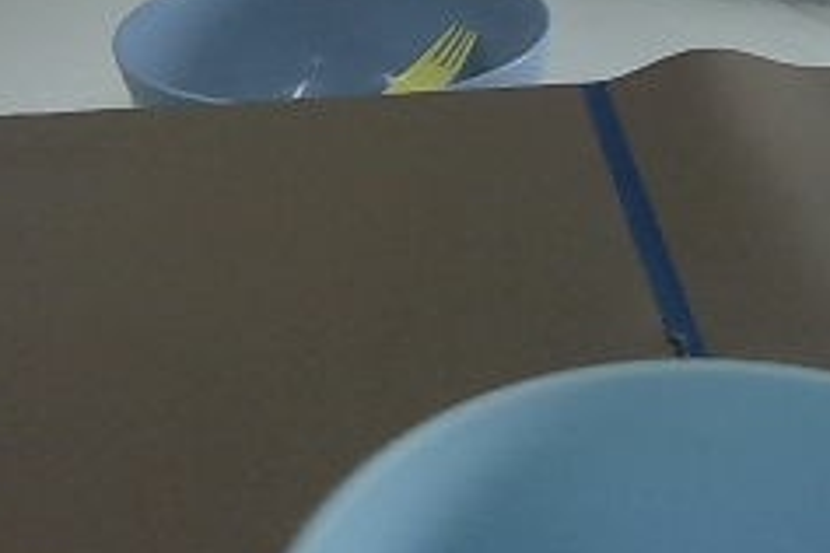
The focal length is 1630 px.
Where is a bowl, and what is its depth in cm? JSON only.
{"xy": [316, 22], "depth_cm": 80.8}
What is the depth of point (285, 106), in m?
0.636
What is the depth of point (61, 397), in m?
0.454
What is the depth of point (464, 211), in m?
0.554
